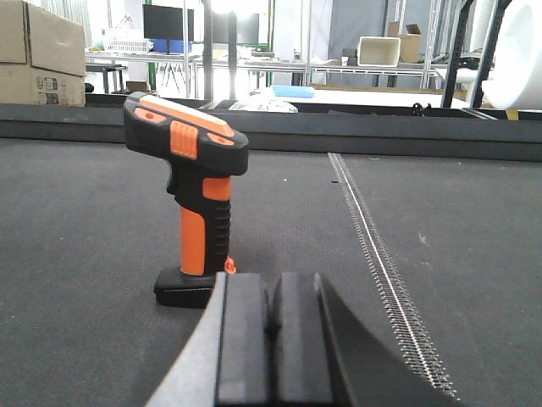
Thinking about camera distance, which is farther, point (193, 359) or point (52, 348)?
point (52, 348)

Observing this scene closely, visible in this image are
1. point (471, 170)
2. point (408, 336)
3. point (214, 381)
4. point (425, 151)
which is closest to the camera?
point (214, 381)

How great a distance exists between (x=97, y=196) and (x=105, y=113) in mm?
371

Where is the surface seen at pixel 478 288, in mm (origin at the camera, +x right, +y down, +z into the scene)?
(216, 101, 437)

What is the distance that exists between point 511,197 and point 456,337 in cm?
43.9

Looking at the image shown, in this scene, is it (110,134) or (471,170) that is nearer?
(471,170)

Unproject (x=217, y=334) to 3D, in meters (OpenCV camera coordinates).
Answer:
(-0.011, 0.031, 0.090)

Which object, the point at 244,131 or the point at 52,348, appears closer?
the point at 52,348

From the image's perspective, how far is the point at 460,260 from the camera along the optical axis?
0.491m

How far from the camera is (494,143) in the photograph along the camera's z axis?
92.6 cm

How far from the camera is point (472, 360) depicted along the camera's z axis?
1.100ft

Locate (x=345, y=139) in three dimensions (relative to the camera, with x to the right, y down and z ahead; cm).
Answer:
(17.2, -11.5, 94.0)

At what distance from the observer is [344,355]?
3.23 inches

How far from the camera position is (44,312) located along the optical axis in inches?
14.66

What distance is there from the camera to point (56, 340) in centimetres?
34.0

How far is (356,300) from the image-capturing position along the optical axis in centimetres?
40.9

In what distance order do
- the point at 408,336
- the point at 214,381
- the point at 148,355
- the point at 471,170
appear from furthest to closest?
the point at 471,170
the point at 408,336
the point at 148,355
the point at 214,381

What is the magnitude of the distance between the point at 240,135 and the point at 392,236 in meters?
0.287

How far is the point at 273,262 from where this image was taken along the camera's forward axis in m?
0.473

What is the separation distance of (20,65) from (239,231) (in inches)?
28.81

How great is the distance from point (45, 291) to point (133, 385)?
162mm

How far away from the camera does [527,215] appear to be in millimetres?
633
